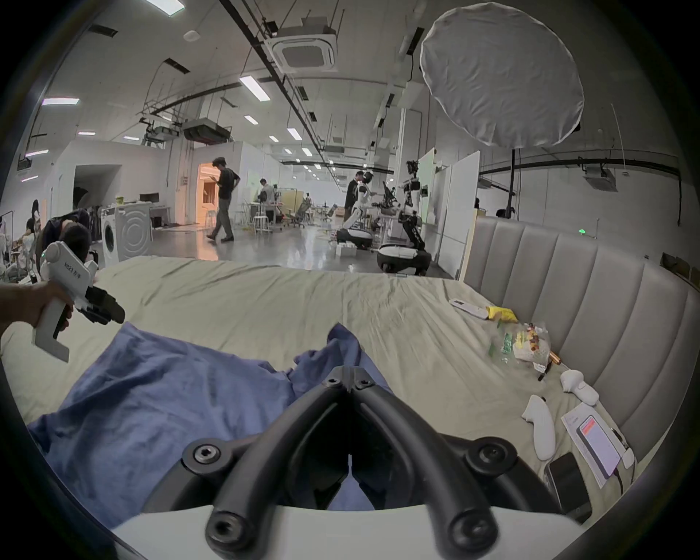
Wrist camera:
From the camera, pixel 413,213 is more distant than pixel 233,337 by 76.9 inches.
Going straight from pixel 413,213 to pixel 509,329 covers 82.2 inches.
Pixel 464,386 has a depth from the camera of 12.6 inches.
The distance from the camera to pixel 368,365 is 14.2 inches.
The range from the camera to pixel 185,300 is 19.4 inches.
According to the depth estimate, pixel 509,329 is 20.2 inches from the camera.
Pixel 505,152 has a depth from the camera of 206.2 inches.
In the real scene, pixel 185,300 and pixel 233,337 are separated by 10.7 inches, point to point.
